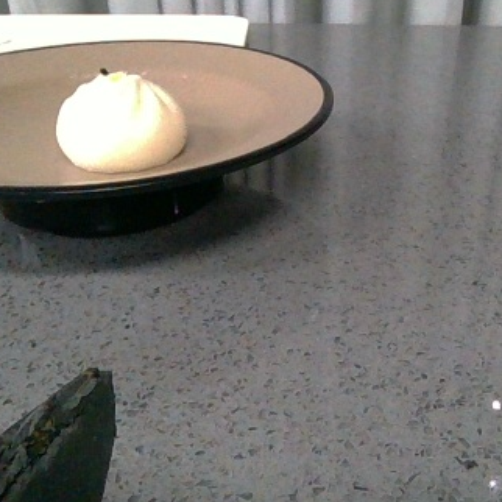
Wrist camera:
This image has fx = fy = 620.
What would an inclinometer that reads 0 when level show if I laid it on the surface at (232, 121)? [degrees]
17
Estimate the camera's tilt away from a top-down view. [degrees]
59
